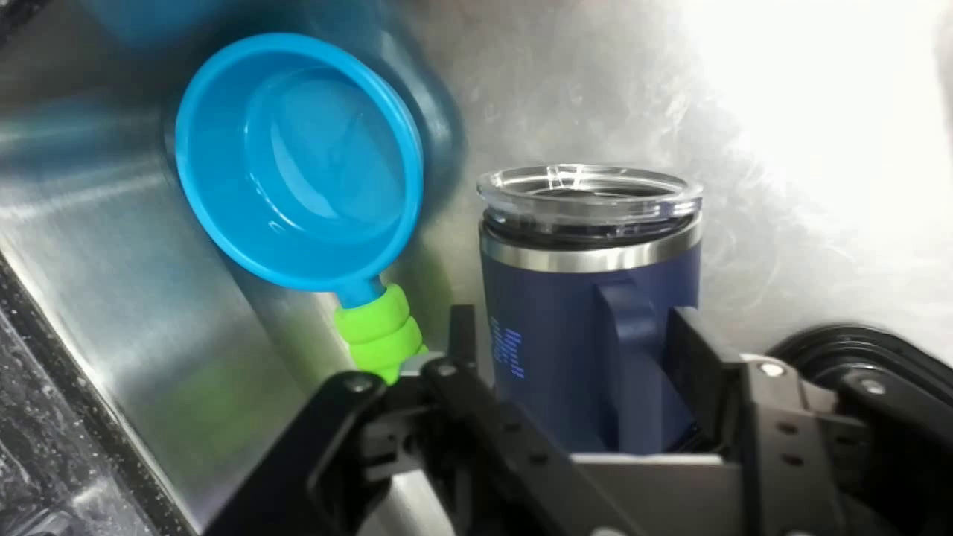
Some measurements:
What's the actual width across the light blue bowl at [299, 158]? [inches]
Approximately 4.7 in.
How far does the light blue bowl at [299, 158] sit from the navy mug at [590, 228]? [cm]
Looks like 18.5 cm.
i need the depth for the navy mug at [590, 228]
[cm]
17.3 cm from the camera.
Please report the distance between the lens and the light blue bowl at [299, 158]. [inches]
Approximately 11.6 in.
